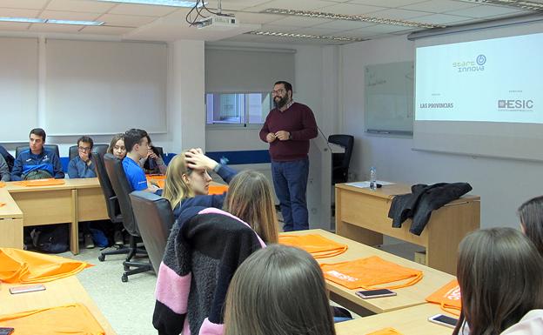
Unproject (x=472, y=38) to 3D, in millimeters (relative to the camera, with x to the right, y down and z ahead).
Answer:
(2173, -1395, 6270)

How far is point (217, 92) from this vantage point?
7918 mm

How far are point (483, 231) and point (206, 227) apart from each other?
84 cm

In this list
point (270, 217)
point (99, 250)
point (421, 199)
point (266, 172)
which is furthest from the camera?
point (266, 172)

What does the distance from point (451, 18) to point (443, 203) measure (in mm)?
2551

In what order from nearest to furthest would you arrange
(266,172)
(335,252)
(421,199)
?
1. (335,252)
2. (421,199)
3. (266,172)

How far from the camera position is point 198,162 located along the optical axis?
9.83 feet

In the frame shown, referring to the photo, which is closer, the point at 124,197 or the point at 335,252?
the point at 335,252

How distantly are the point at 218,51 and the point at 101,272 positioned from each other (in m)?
3.81

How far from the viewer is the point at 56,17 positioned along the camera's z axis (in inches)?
232

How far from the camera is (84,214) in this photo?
227 inches

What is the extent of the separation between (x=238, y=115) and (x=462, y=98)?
3.25 metres

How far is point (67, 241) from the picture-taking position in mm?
5875

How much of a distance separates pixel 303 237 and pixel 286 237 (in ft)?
0.31

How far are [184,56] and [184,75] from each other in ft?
0.79

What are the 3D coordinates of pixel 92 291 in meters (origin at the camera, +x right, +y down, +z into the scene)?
(-1.42, 0.99, 4.58)

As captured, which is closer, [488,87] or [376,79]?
[488,87]

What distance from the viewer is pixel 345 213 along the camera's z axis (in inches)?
211

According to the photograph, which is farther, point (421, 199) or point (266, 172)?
point (266, 172)

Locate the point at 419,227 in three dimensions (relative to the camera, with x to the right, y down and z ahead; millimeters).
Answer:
(1088, 440, 4242)

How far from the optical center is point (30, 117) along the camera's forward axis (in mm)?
6914

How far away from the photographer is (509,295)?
4.46ft

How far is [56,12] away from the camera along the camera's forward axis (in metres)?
5.58
